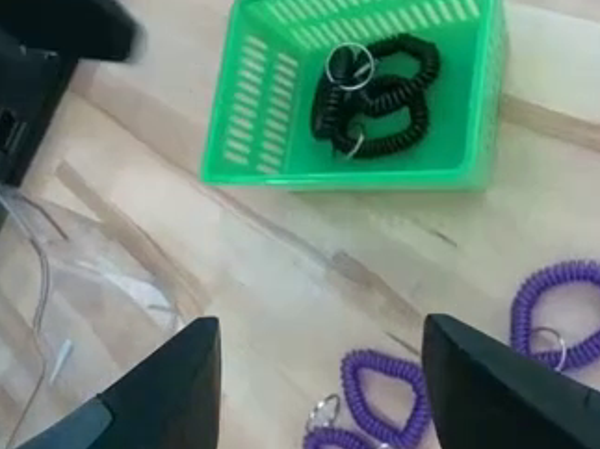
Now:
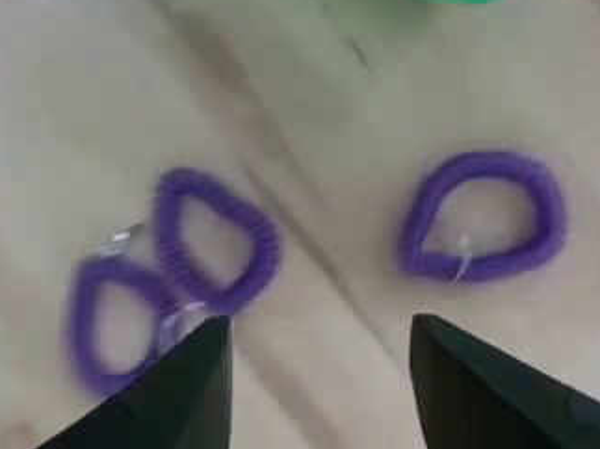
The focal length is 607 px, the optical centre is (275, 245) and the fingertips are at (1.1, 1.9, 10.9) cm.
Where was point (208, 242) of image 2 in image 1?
[384, 396]
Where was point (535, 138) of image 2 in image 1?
[585, 245]
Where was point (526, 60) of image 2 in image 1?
[553, 198]
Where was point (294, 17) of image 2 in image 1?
[397, 232]
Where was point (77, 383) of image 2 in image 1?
out of view
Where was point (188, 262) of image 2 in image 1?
[374, 415]
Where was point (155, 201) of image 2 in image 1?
[342, 378]
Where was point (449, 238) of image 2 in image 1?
[552, 338]
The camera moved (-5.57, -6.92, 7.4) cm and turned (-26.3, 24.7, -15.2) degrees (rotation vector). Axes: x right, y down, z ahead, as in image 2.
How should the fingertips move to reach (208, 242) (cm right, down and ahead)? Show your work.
In image 1: (384, 396)
Lens distortion: small
Corrected for the turn = (384, 396) rotated by (26.3, -24.7, 15.2) degrees = (110, 99)
Shift in y = 99 - 242 = -143 px
Pixels from centre = 99 - 245 = -146 px
Depth = (focal length * move down - pixels from centre * move ahead) / shift = (607 * (-6.92) - (-146) * 7.4) / (-143) = (-4200.44 - (-1080.4)) / (-143) = -3120.04 / (-143) = 21.8 cm
Right of the camera = (x - centre x) * depth / focal length = (208 - 275) * 21.8 / 607 = -2.4 cm
Down from the camera = (y - centre y) * depth / focal length = (242 - 245) * 21.8 / 607 = -0.1 cm
Offset = (right, down, depth) - fingertips = (-2.4, -0.1, 21.8) - (1.1, 1.9, 10.9) = (-3.5, -2.0, 10.9) cm
Is that point where the fingertips would close? no
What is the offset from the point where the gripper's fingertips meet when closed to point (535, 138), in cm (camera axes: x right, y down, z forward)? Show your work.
In image 1: (585, 245)
Lens distortion: small
Corrected for the turn = (585, 245) rotated by (26.3, -24.7, 15.2) degrees = (338, 11)
Shift in x = 338 - 535 = -197 px
Pixels from centre = 338 - 275 = 63 px
Depth = (focal length * move right - pixels from centre * move ahead) / shift = (607 * (-5.57) - 63 * 7.4) / (-197) = (-3380.99 - 466.2) / (-197) = -3847.19 / (-197) = 19.5 cm
Right of the camera = (x - centre x) * depth / focal length = (535 - 275) * 19.5 / 607 = 8.4 cm
Down from the camera = (y - centre y) * depth / focal length = (138 - 245) * 19.5 / 607 = -3.4 cm
Offset = (right, down, depth) - fingertips = (8.4, -3.4, 19.5) - (1.1, 1.9, 10.9) = (7.3, -5.3, 8.6) cm
Is that point where the fingertips would close? no
